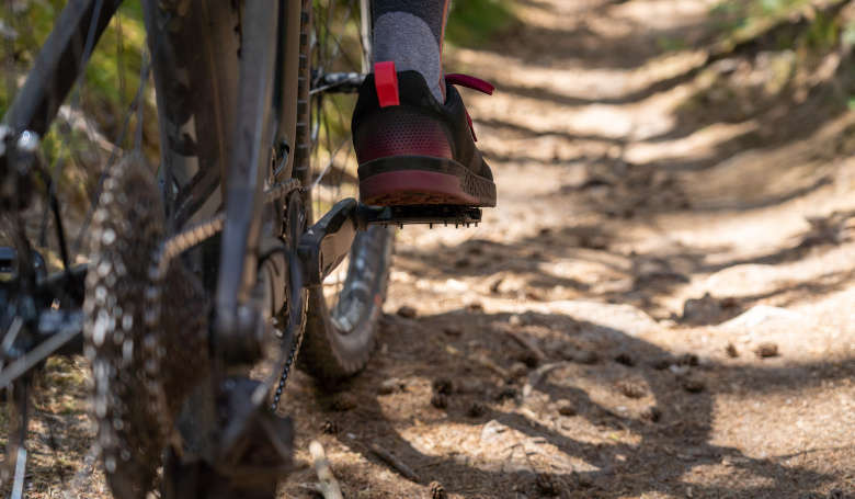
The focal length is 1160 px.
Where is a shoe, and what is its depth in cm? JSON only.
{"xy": [418, 143], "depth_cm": 92.6}
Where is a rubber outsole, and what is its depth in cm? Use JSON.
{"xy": [422, 183], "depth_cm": 91.9}
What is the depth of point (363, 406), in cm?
119.7
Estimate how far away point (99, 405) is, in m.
0.671
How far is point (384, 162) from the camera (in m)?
0.931
